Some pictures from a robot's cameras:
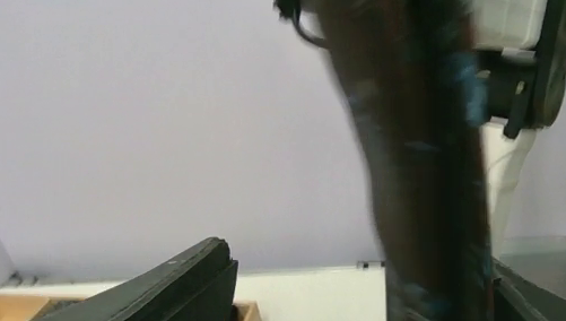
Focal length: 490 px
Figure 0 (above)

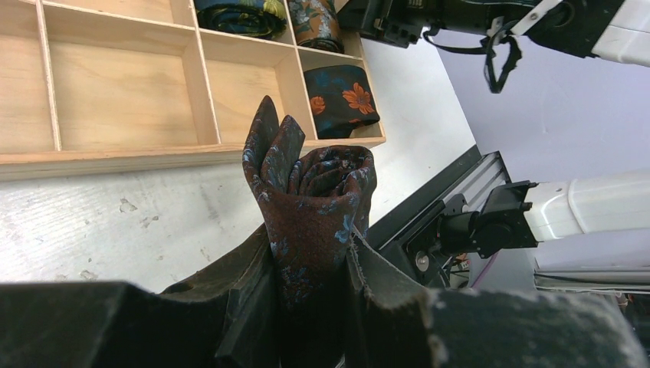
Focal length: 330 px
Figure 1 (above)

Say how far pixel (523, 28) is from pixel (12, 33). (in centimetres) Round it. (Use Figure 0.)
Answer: 70cm
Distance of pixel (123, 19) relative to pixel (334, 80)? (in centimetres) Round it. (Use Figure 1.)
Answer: 21cm
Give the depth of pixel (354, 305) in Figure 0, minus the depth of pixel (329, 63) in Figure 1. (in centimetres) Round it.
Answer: 31cm
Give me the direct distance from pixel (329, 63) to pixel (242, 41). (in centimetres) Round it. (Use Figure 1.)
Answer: 11cm
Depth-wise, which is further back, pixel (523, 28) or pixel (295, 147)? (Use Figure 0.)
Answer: pixel (295, 147)
